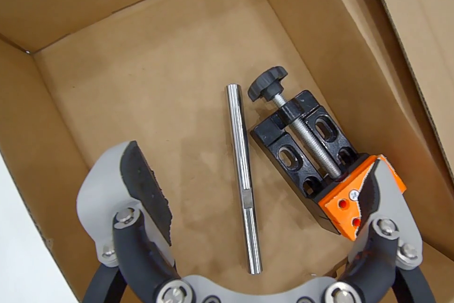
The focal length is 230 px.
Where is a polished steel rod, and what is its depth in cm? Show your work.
Position in the image: (244, 174)
Edge pixels: (233, 84), (256, 274)
Apparent span = √((256 − 233)² + (274 − 84)²) = 191 px
Physical span ≈ 15.2 cm
Depth = focal length × physical span ÷ apparent span = 230 × 15.2 ÷ 191 = 18.3 cm
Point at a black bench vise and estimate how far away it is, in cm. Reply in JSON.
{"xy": [303, 146], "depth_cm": 18.5}
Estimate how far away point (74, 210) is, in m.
0.135
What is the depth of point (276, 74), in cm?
15.9
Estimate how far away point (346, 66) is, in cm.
16.7
